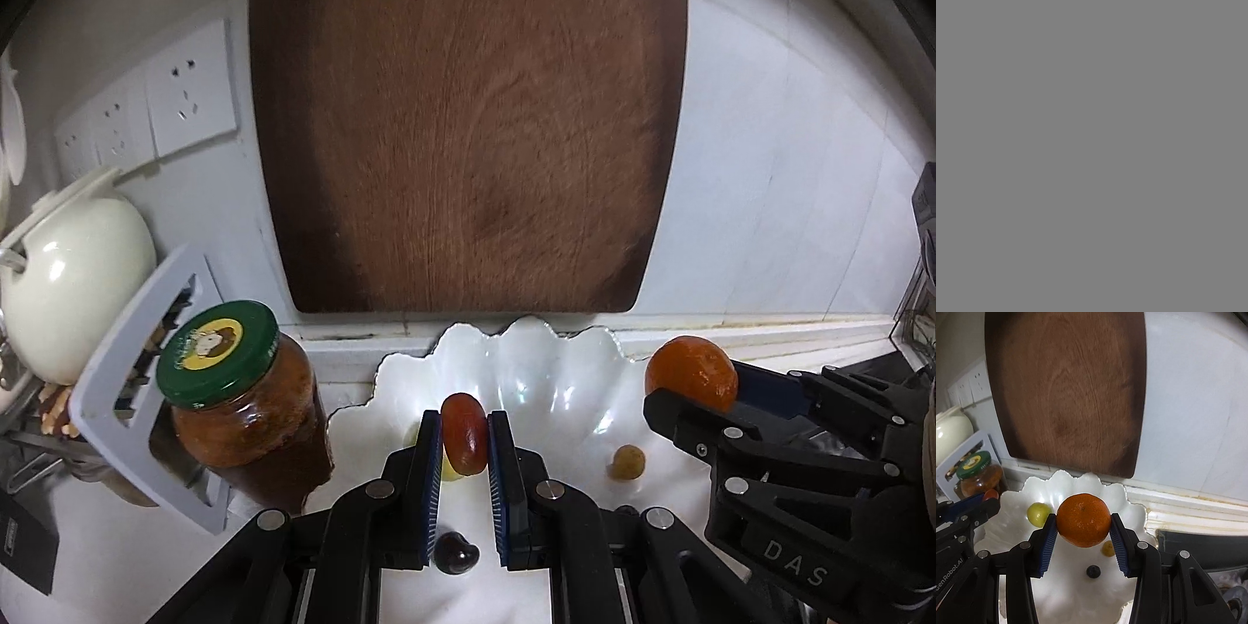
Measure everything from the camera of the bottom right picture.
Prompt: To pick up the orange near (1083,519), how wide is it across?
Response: About 4.2 centimetres.

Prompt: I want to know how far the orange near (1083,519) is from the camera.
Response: About 10.1 centimetres.

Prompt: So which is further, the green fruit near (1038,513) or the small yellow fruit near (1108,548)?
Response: The green fruit.

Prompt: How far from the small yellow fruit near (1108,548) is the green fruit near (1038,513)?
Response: About 13.2 centimetres.

